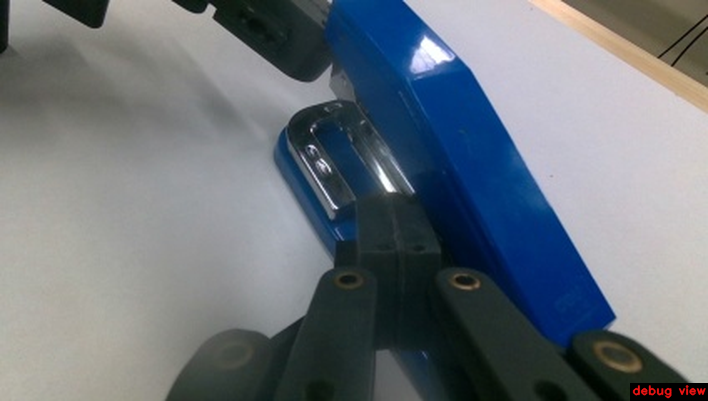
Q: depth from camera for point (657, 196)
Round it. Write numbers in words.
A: seventeen centimetres
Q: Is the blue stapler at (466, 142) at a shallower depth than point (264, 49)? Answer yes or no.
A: yes
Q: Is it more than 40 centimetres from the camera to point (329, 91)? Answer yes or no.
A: no
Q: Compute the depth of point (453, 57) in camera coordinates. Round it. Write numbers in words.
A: nine centimetres
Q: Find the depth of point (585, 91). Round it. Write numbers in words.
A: twenty-one centimetres
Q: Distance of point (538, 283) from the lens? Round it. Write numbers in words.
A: eight centimetres
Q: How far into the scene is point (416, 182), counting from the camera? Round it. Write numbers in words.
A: nine centimetres
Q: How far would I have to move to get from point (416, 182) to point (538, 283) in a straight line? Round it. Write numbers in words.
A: four centimetres
